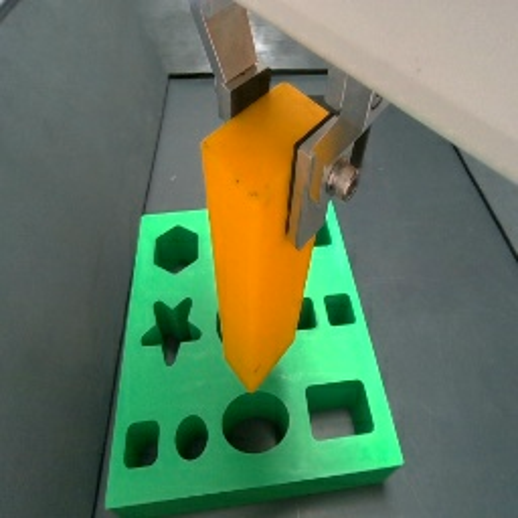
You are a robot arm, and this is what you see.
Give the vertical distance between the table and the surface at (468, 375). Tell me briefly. Its height is 0.0 in.
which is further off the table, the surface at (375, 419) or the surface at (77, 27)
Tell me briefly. It's the surface at (77, 27).
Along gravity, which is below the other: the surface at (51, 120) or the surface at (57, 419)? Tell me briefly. The surface at (57, 419) is lower.
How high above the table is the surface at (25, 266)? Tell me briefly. Its height is 3.4 in.
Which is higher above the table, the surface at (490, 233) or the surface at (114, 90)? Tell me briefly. The surface at (114, 90) is higher.
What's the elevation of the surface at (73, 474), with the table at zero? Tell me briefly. Its height is 0.9 in.
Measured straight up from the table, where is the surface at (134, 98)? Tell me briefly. It's 1.8 in up.
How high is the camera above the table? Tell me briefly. The camera is at 12.4 in.
